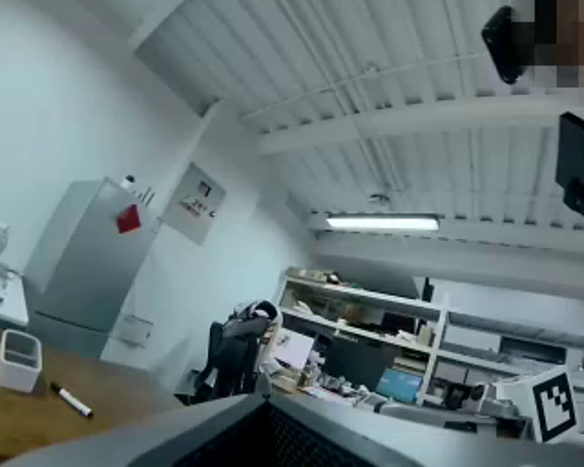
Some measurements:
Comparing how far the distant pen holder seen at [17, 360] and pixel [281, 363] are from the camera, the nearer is the distant pen holder seen at [17, 360].
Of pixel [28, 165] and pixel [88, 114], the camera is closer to pixel [28, 165].
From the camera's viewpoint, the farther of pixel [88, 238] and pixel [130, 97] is pixel [130, 97].
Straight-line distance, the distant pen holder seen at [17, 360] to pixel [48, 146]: 177 centimetres.
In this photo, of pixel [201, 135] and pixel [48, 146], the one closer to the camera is pixel [48, 146].
